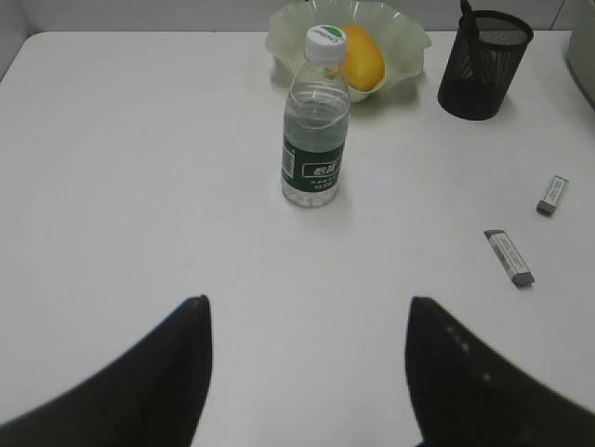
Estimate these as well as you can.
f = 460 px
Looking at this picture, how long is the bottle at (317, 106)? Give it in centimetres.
Roughly 17.2 cm.

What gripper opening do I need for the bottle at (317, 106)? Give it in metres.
Roughly 0.055 m.

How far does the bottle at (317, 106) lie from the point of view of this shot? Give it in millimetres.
Roughly 377 mm.

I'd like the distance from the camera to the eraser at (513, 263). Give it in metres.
Roughly 0.418 m.

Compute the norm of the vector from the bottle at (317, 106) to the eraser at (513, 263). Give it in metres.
Roughly 0.228 m.

